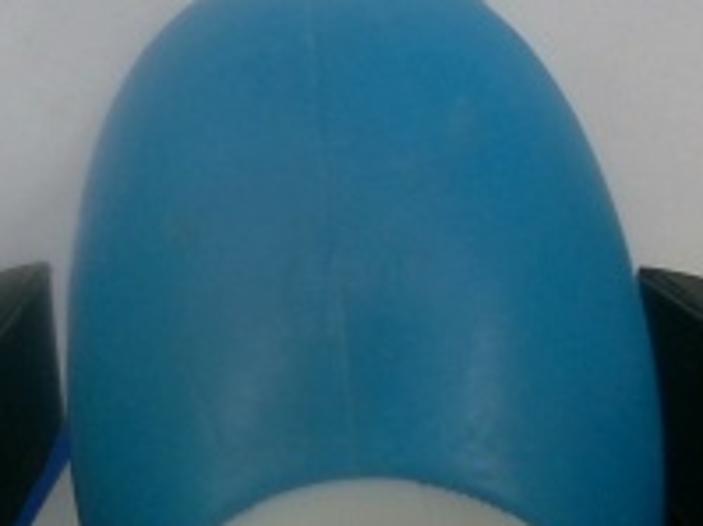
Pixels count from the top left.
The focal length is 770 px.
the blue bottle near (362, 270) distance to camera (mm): 69
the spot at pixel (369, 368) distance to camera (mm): 65
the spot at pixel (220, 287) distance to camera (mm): 69
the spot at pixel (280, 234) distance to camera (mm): 71
